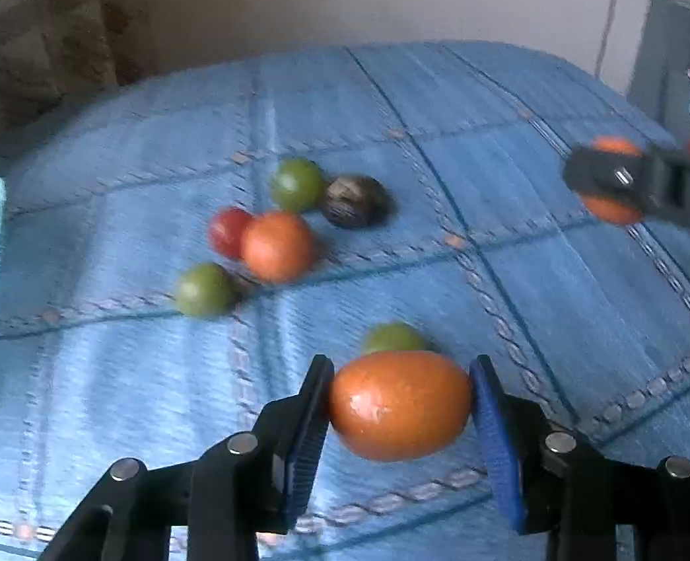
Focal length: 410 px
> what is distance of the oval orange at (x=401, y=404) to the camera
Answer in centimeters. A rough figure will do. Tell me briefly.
The range from the camera to the oval orange at (x=401, y=404) is 10 cm.
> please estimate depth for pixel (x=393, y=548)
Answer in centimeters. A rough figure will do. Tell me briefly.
Pixel (x=393, y=548) has a depth from the camera of 13 cm.
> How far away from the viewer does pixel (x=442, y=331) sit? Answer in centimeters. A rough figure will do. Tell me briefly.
The depth of pixel (x=442, y=331) is 19 cm.
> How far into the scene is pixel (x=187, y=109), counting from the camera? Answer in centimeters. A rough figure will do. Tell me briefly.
Along the camera's viewing axis, pixel (x=187, y=109) is 37 cm out.
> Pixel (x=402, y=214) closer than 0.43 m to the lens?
Yep
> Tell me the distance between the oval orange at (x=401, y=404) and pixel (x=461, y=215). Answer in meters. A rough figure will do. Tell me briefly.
The 3D distance between the oval orange at (x=401, y=404) and pixel (x=461, y=215) comes to 0.17 m.
